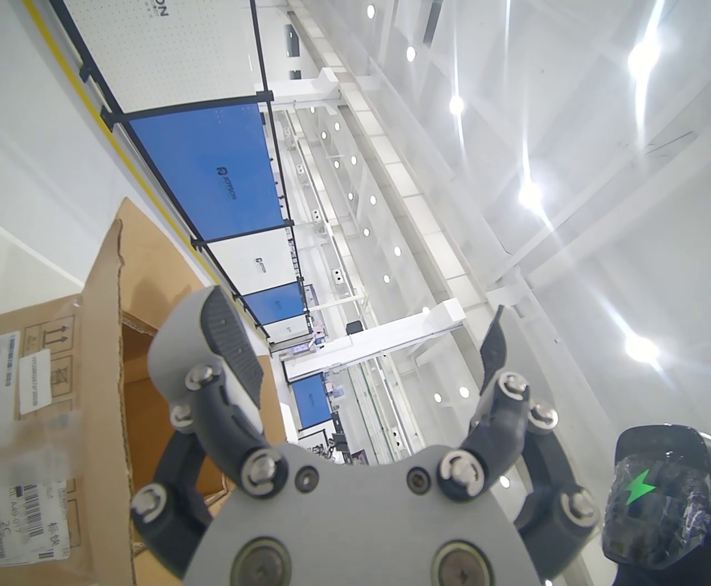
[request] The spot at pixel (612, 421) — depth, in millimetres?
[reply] 3793 mm
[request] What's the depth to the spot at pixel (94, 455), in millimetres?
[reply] 168 mm
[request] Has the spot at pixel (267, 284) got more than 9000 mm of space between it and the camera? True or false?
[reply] false
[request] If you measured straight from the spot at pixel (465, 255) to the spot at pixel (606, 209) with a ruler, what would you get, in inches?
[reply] 99.9 in
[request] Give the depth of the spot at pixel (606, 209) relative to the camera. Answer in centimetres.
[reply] 337.9 cm
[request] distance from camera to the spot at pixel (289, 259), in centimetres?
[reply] 364.7 cm
